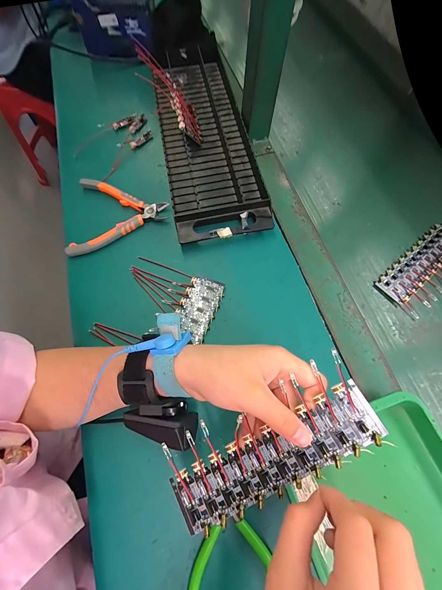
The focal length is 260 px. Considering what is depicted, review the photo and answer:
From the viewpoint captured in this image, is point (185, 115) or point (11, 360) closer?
point (11, 360)

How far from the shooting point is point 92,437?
27.1 cm

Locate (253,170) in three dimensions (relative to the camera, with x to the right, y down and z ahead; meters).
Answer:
(0.051, -0.196, 0.408)

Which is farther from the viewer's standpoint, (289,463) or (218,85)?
(218,85)

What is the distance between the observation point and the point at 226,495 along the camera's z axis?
0.644 ft

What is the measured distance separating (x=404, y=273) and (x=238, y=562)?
383 mm

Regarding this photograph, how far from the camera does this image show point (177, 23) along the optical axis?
45.4 cm

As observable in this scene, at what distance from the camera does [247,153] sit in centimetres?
41.8

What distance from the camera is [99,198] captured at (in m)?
0.42

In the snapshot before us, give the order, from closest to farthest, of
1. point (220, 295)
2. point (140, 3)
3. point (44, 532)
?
point (44, 532)
point (220, 295)
point (140, 3)

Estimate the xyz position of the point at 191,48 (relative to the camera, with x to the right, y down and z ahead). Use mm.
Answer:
(-54, -442, 465)

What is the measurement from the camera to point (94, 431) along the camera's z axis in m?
0.27

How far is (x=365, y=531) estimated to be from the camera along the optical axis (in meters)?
0.13

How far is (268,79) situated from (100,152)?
0.27 metres

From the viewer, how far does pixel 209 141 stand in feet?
1.42

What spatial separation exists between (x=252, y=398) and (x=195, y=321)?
0.15m

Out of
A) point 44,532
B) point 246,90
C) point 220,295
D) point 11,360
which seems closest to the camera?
point 44,532

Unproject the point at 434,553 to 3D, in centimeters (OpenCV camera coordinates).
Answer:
(19.7, 23.8, 23.8)

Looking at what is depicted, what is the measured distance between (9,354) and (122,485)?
172 millimetres

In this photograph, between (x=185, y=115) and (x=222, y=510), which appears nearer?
(x=222, y=510)

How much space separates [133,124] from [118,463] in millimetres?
499

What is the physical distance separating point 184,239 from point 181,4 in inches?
16.89

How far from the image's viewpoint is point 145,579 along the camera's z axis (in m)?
0.24
